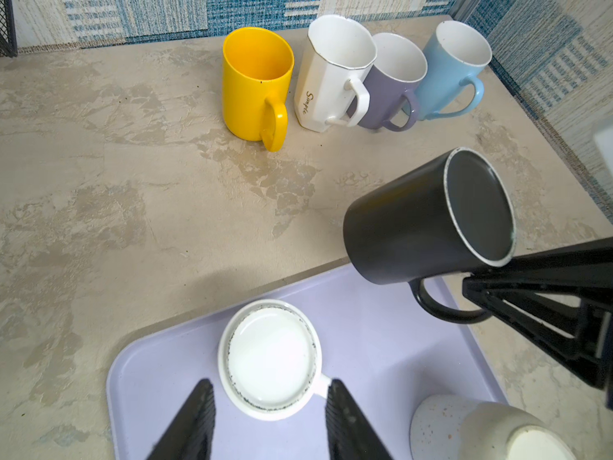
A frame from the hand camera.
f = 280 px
Query: If the yellow mug at x=257, y=54 and the dark mug at x=432, y=224 swapped places, which way would the yellow mug at x=257, y=54 have to move across the image, right or left?
Result: right
Query: A cursor meant for the dark mug at x=432, y=224 was placed on the yellow mug at x=257, y=54 by mistake. Which direction, as seen in this photo, corrects it: right or left?
Result: right
Query: Reading the photo row by row from the top, which of the dark mug at x=432, y=224 or the yellow mug at x=257, y=54 would you reach first?
Result: the yellow mug
Query: Scanning the photo from top to bottom, which of the white mug at x=268, y=348 or the yellow mug at x=257, y=54 would you reach first?
Result: the yellow mug
